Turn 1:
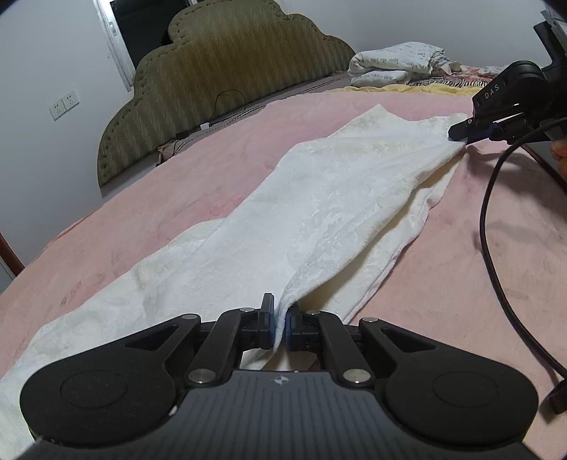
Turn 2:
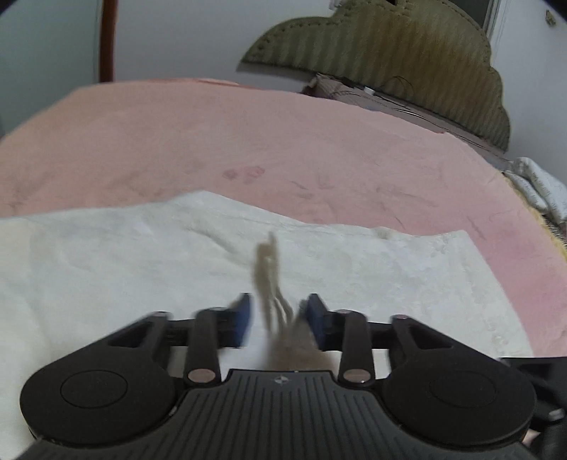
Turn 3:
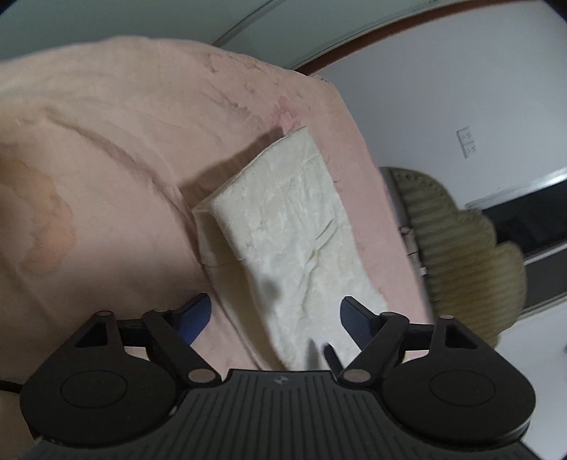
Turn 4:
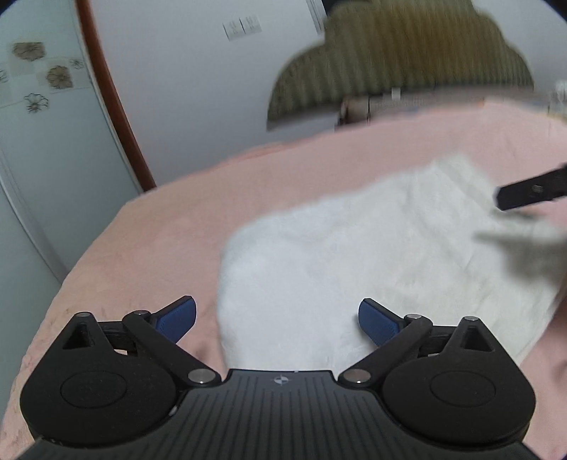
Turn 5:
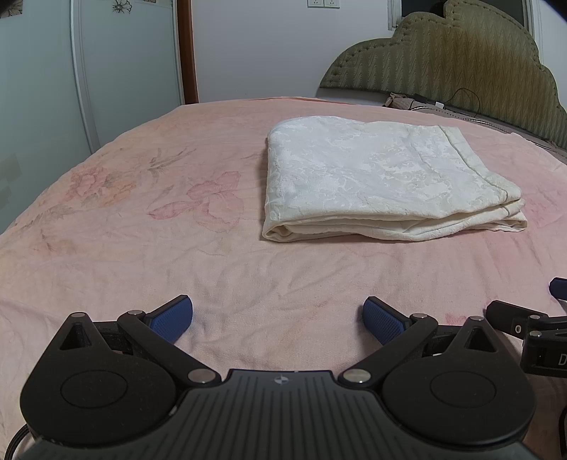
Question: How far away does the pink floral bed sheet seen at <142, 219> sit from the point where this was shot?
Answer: 0.220 m.

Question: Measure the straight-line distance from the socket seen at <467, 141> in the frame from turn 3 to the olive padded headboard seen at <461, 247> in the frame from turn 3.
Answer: 0.689 m.

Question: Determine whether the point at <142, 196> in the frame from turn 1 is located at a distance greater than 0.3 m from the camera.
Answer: Yes.

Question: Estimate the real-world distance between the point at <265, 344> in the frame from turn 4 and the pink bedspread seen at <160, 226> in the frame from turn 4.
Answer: 0.315 m.

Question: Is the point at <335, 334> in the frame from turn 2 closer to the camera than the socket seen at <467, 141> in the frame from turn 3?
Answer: Yes.

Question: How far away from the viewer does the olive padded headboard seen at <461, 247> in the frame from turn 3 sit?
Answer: 1.400 m.

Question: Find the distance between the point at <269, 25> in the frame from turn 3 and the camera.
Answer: 0.714 m.

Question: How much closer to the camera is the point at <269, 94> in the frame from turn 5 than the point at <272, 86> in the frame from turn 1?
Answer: 0.212 m.

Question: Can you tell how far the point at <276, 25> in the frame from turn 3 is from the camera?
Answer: 0.735 m.

